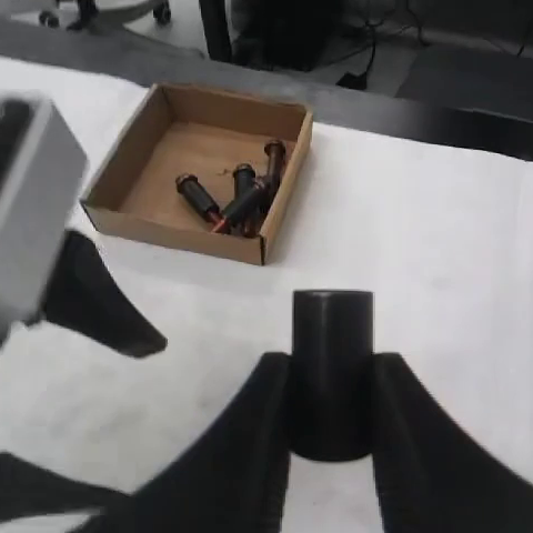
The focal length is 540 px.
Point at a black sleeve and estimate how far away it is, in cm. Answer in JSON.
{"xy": [331, 322], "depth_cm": 11.0}
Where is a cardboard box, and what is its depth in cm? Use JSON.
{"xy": [177, 232], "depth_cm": 43.3}
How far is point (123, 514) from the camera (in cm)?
6.3
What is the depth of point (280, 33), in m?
1.725
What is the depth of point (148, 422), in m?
0.372
